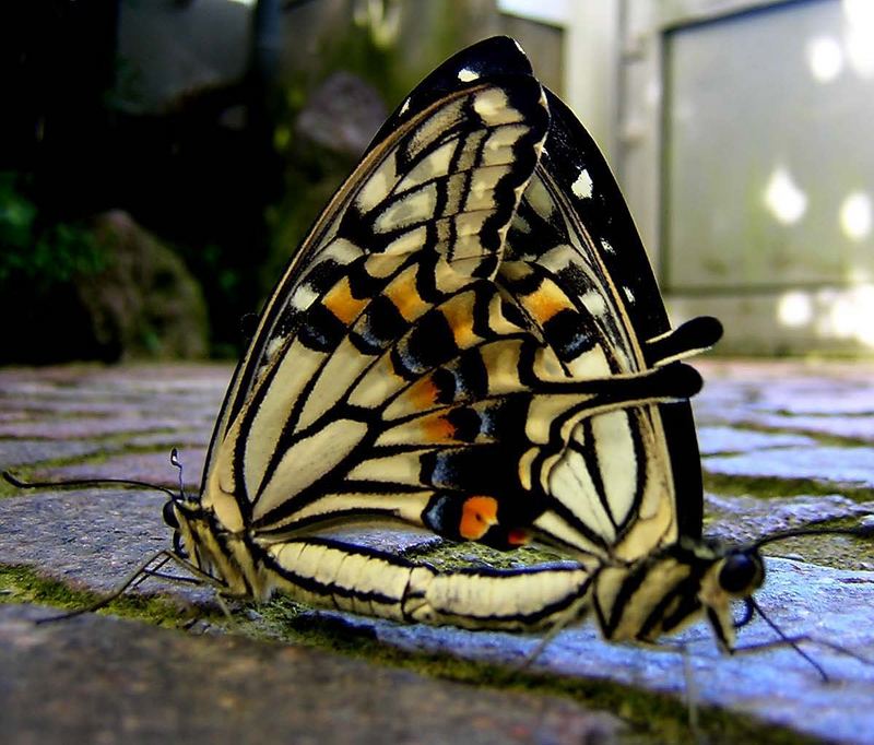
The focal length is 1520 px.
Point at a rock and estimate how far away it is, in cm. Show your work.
Position in the image: (142, 296)
Edge pixels: (97, 216), (177, 356)
Span in pixels = sqrt((177 - 97)^2 + (356 - 216)^2) = 161 px
True span ≈ 15.0 cm
Depth = focal length * true span / span in pixels = 1520 * 15.0 / 161 = 141.6 cm
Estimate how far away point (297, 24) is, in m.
1.691
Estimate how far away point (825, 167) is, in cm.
157.7
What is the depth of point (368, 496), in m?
0.314
